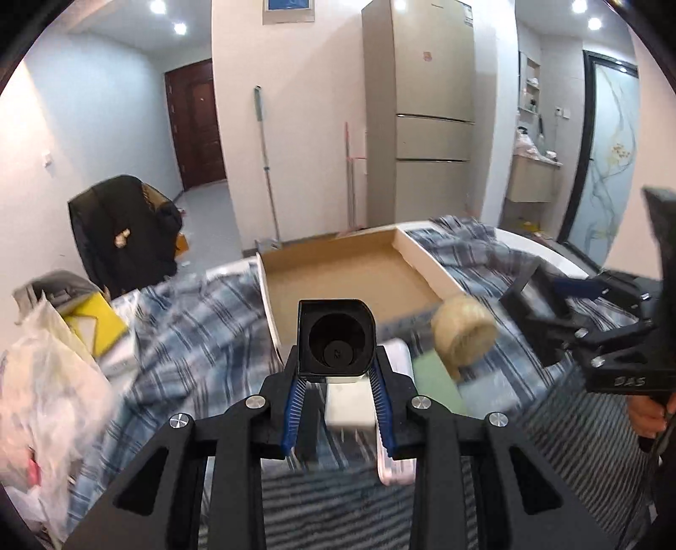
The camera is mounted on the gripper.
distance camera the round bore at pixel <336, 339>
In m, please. Maybe 0.111 m.
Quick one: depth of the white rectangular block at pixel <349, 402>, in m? Roughly 0.226 m from the viewpoint.
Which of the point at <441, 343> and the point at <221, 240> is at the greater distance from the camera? Looks like the point at <221, 240>.
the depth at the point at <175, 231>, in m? It's about 1.192 m away.
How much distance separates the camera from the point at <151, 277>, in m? Roughly 1.172 m from the viewpoint.
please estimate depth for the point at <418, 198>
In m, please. Approximately 1.395 m.
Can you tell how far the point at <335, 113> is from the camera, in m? It's about 1.395 m away.
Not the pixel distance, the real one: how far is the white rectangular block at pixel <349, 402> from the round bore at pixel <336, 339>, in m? The distance is about 0.144 m.
